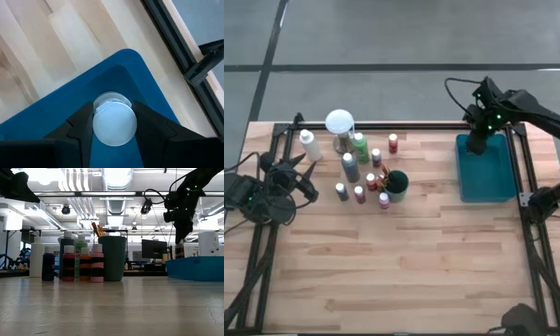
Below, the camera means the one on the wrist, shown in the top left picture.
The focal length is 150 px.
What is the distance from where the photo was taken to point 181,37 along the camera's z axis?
0.742 ft

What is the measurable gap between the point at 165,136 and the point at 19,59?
0.24 meters

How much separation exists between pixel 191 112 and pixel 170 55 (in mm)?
97

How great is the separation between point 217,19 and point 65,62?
1237 mm

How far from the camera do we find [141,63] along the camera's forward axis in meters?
0.18

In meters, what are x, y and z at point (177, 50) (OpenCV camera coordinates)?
(0.095, -0.049, 0.228)

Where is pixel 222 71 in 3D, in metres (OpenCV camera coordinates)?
(0.759, -0.082, 1.092)

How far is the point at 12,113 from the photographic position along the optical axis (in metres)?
0.23

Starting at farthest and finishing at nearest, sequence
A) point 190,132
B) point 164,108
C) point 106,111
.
point 164,108 > point 106,111 > point 190,132

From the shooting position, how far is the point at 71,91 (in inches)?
8.85

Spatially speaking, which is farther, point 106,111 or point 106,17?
point 106,17

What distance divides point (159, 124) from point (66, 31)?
0.21 metres

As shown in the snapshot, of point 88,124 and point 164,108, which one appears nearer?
point 88,124

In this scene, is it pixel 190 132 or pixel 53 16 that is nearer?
pixel 190 132

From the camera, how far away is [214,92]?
0.25 meters

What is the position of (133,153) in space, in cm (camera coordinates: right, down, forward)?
(3.5, 11.2, 24.9)

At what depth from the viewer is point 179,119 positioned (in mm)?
252

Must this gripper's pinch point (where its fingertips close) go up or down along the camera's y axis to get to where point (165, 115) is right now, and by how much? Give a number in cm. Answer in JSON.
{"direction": "down", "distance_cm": 2.3}

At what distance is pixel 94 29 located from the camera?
23.6 cm

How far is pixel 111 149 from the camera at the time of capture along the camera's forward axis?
246 mm

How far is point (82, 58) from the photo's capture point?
237 millimetres

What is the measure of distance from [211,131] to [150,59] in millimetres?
153

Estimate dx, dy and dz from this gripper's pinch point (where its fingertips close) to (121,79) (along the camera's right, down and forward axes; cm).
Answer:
(1.3, -2.5, 13.2)

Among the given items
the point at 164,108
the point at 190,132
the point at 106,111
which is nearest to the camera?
the point at 190,132

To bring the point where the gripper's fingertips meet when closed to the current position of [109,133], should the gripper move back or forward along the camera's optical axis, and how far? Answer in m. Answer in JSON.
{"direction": "back", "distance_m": 0.019}

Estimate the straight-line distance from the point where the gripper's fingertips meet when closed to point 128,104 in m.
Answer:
0.01

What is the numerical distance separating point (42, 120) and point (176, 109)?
214mm
